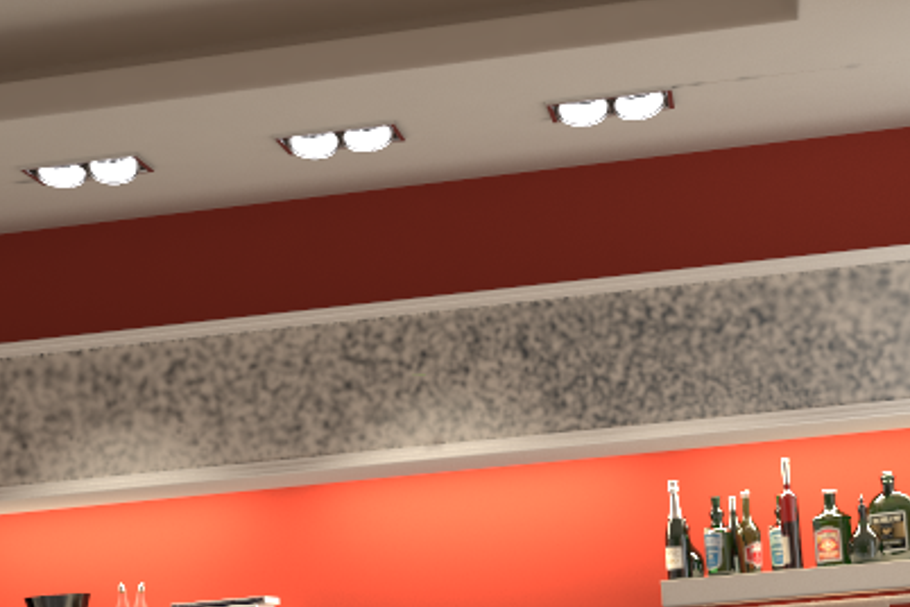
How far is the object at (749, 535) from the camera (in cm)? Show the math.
Endpoints: (744, 489), (755, 571)
Real size ~ 27.3 cm
Apparent size = sqrt((755 - 744)**2 + (571 - 489)**2) = 83 px
Focal length ~ 2010 px
Distance from the camera = focal length * real size / apparent size = 2010 * 27.3 / 83 = 661.1 cm
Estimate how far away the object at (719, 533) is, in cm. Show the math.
Endpoints: (719, 498), (719, 574)
Real size ~ 25.1 cm
Apparent size = 574 - 498 = 76 px
Distance from the camera = focal length * real size / apparent size = 2010 * 25.1 / 76 = 663.8 cm
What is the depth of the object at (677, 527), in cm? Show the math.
Endpoints: (670, 481), (684, 577)
Real size ~ 32.1 cm
Apparent size = sqrt((684 - 670)**2 + (577 - 481)**2) = 97 px
Distance from the camera = focal length * real size / apparent size = 2010 * 32.1 / 97 = 665.2 cm
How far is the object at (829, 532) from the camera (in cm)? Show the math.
Endpoints: (828, 487), (834, 564)
Real size ~ 25.5 cm
Apparent size = sqrt((834 - 828)**2 + (564 - 487)**2) = 77 px
Distance from the camera = focal length * real size / apparent size = 2010 * 25.5 / 77 = 665.6 cm
